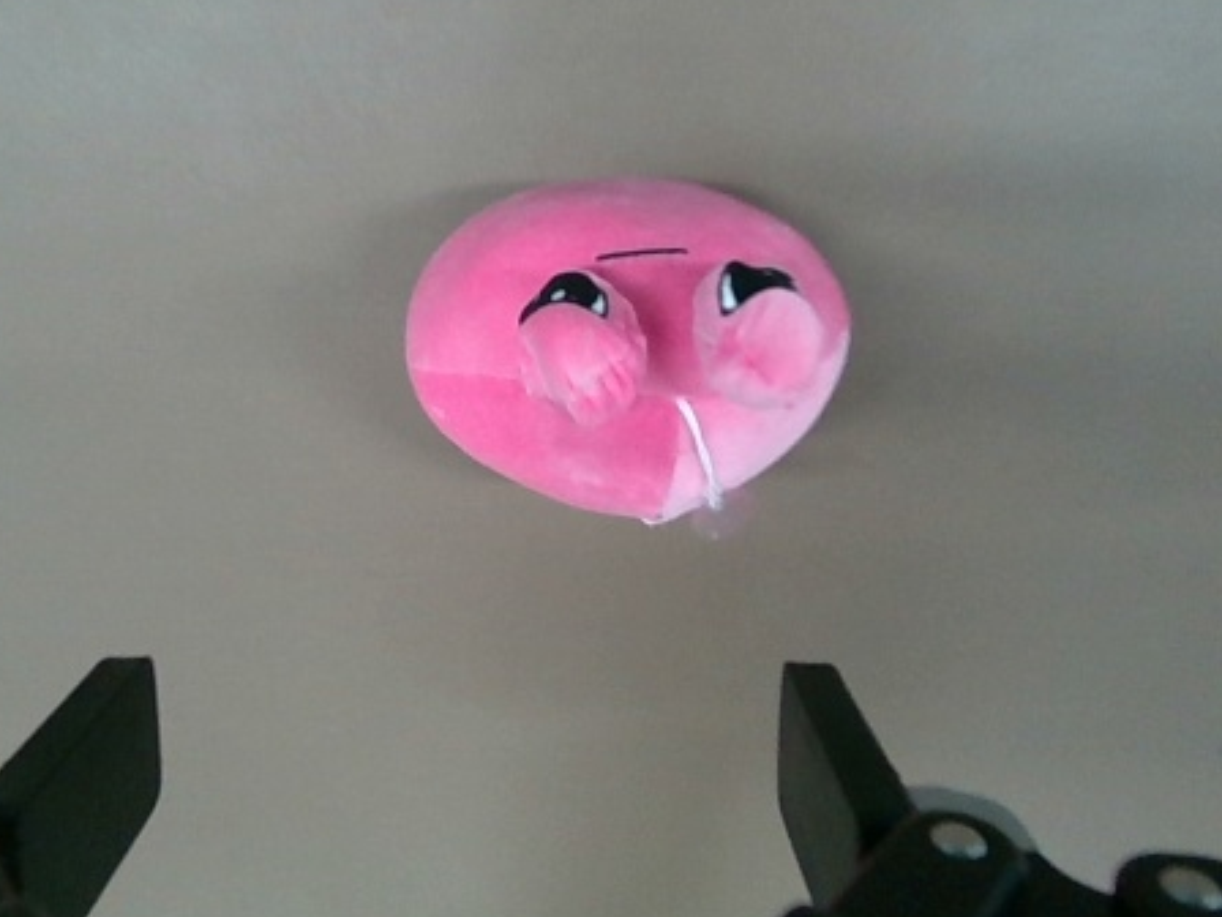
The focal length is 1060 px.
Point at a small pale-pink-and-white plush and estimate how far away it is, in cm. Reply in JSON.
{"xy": [626, 342], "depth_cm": 35.4}
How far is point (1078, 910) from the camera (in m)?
0.102
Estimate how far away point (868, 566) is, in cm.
56.6
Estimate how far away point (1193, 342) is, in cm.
53.8
